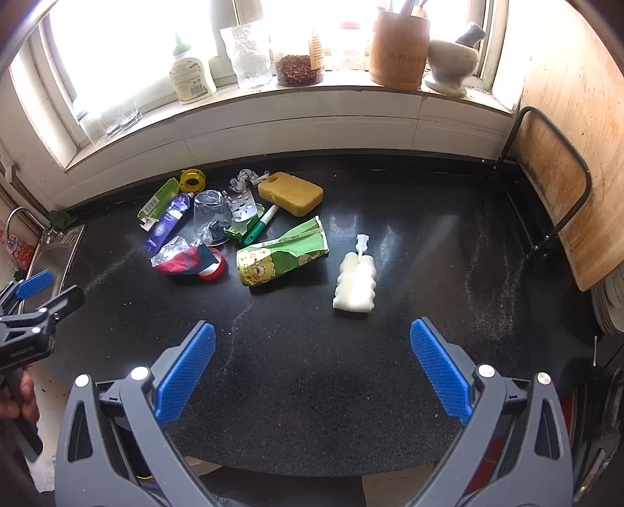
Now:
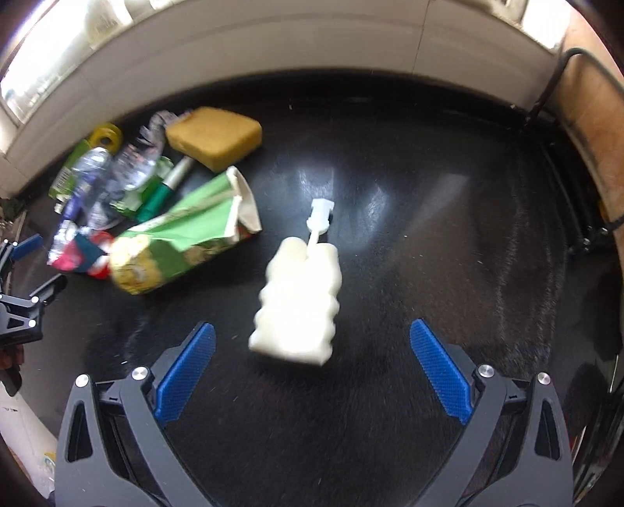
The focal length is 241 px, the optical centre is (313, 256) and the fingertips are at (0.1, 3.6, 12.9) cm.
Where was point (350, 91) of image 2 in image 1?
[372, 166]
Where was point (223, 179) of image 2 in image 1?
[313, 221]
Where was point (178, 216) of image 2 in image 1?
[287, 240]
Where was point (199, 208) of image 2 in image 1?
[300, 236]
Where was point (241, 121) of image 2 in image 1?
[311, 186]
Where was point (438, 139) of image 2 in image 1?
[432, 195]
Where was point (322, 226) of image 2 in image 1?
[364, 248]
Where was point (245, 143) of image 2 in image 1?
[315, 201]
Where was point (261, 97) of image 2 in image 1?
[314, 167]
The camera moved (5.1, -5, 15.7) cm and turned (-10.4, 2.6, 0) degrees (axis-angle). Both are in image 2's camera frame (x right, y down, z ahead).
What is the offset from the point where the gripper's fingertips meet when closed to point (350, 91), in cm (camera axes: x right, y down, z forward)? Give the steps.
Same point in image 1: (372, 166)
Lens distortion: too large to triangulate
Estimated depth ≈ 24.3 cm
Right of the camera ≈ 4.5 cm
Down from the camera ≈ -20.3 cm
From the fingertips = (right, down, depth) - fingertips = (4.5, -20.3, 24.3) - (0.1, 3.6, 12.9) = (4.4, -23.9, 11.4) cm
If I closed now, would that point be between the fingertips? no
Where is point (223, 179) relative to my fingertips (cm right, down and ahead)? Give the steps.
Same point in image 1: (313, 221)
Lens distortion: too large to triangulate
Estimated depth ≈ 16.3 cm
Right of the camera ≈ -6.7 cm
Down from the camera ≈ -5.7 cm
From the fingertips = (right, down, depth) - fingertips = (-6.7, -5.7, 16.3) - (0.1, 3.6, 12.9) = (-6.8, -9.3, 3.4) cm
If I closed now, would that point be between the fingertips? no
